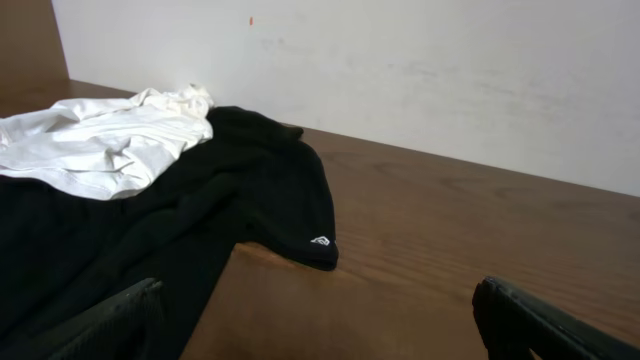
**how far ahead along the gripper direction is the logo at [320, 241]
Answer in cm. Round it.**
21 cm

**teleop check: sideways distance from claw to the black garment at [250, 190]? Answer in cm. Round it.**
left by 8 cm

**How far is it, along the gripper's heading, from the fingertips to the black garment at [250, 190]? Answer in cm. Round it.**
27 cm

